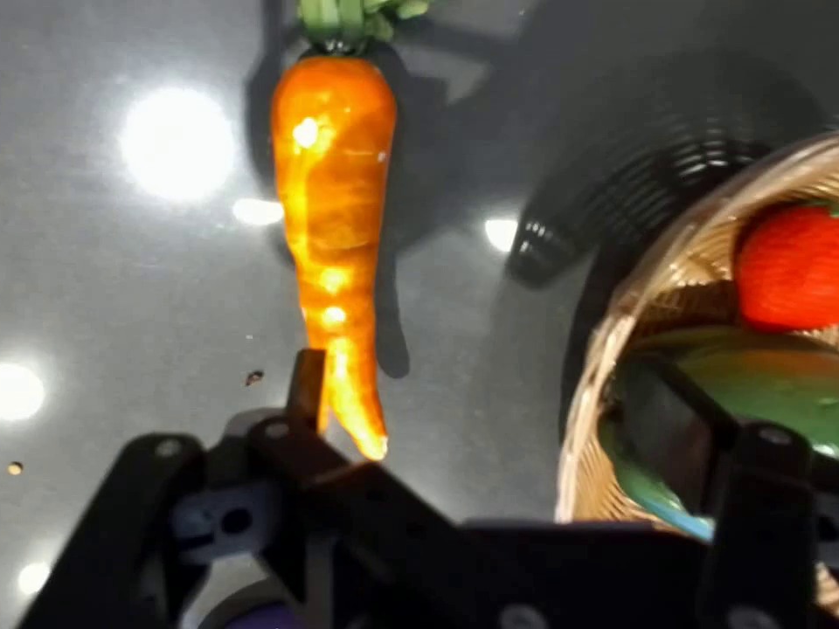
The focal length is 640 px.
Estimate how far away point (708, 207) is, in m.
0.200
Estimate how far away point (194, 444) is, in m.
0.113
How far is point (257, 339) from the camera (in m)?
0.276
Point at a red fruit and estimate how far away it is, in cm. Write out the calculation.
Pixel: (810, 267)
Edges: (811, 203), (811, 329)
Apparent size = 329 − 203 = 126 px
Real size ≈ 4.4 cm
Distance = focal length × real size ÷ apparent size = 640 × 4.4 ÷ 126 = 22.3 cm
